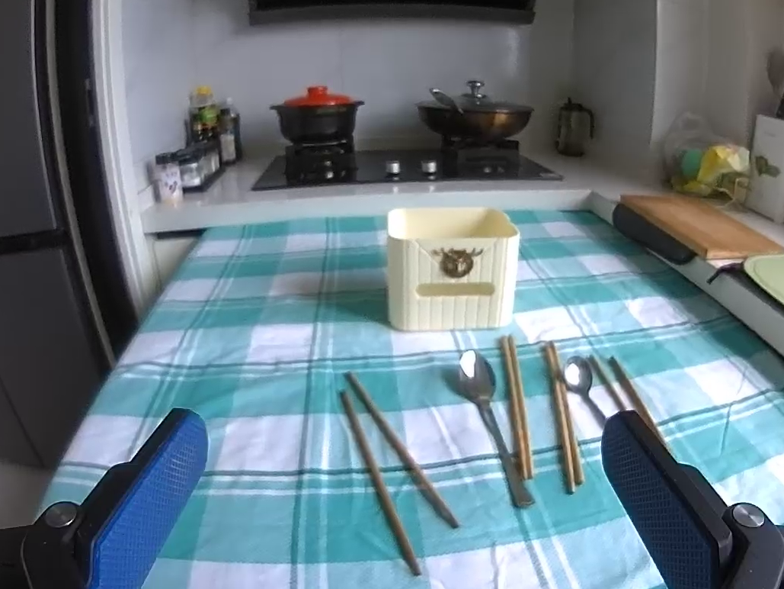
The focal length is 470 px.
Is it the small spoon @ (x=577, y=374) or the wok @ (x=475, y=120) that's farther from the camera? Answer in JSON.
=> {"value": "wok"}
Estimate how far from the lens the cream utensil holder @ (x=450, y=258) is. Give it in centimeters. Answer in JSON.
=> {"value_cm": 55.7}
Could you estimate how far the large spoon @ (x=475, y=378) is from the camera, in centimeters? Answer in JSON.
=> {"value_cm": 48.3}
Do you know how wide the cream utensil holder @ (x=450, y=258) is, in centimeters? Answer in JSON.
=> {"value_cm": 15.8}
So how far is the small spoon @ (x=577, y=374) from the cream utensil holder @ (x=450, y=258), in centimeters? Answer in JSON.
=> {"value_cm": 20.1}
